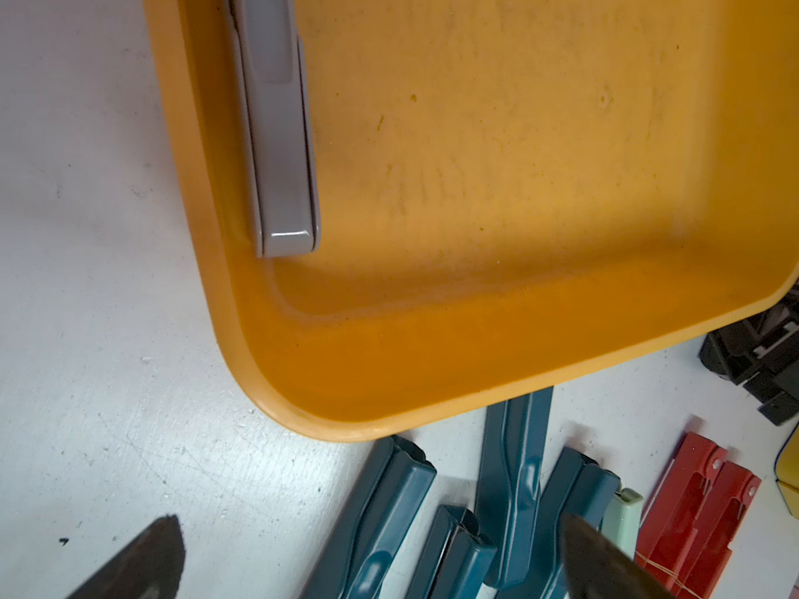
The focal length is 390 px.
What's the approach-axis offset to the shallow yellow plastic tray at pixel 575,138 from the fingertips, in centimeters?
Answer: About 19.8 centimeters
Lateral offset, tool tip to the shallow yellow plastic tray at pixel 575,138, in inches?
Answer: Right 5.1 inches
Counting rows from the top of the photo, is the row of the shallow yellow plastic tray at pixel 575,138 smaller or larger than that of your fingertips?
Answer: Smaller
